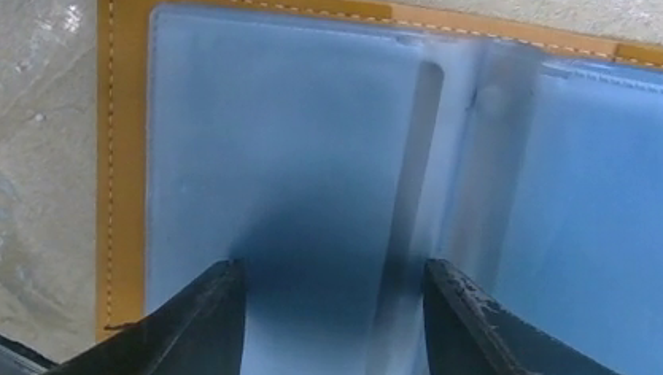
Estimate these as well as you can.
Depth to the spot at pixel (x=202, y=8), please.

The depth is 13.8 cm.

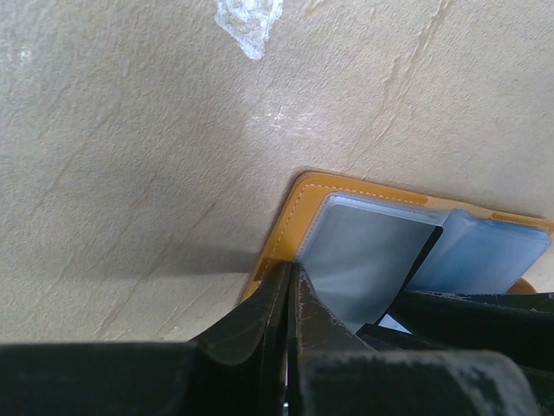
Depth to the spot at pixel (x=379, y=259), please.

The depth is 15.8 cm.

